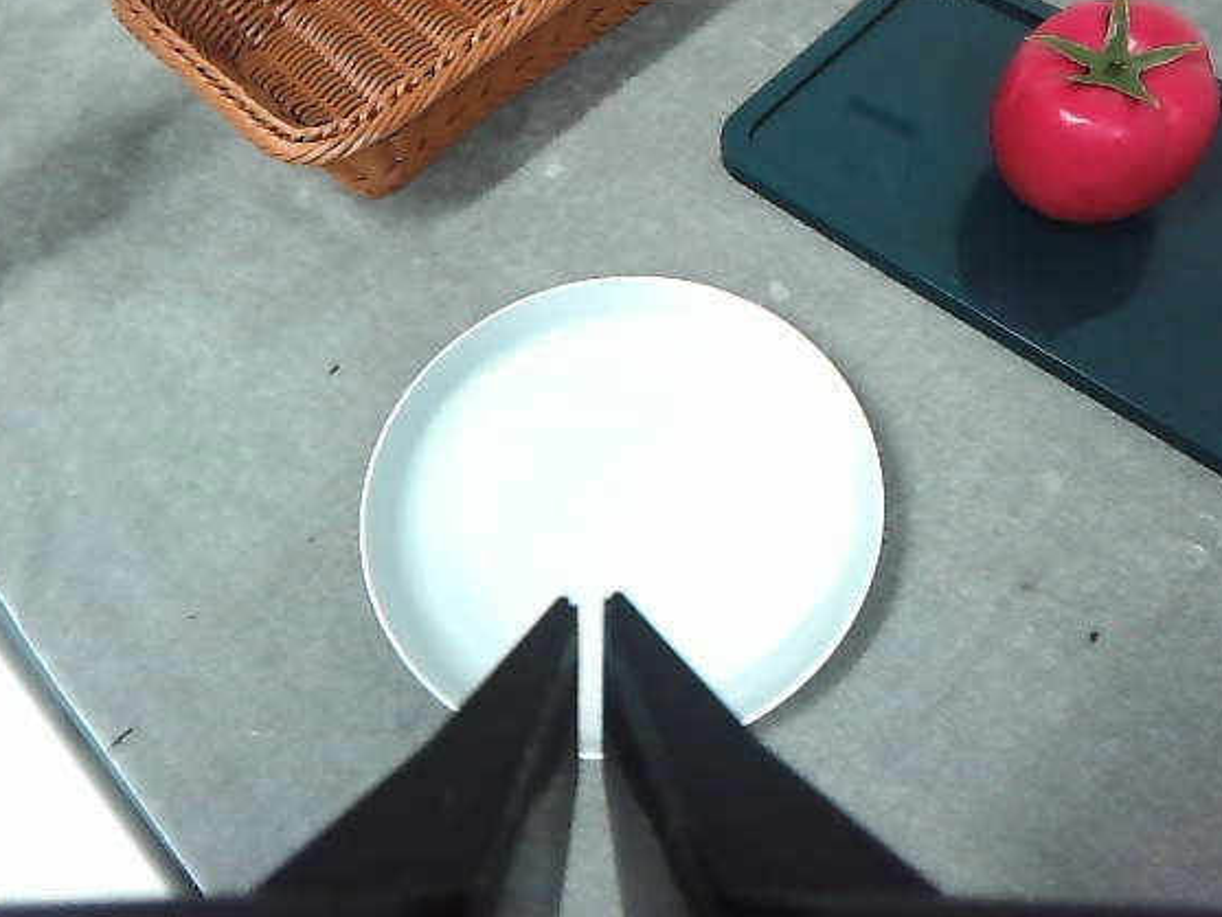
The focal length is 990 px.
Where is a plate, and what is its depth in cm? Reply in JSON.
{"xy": [624, 494], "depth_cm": 36.6}
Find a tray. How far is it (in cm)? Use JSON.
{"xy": [898, 128], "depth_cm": 43.7}
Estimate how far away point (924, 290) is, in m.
0.392
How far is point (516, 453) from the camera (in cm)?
38.2
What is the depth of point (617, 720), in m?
0.101
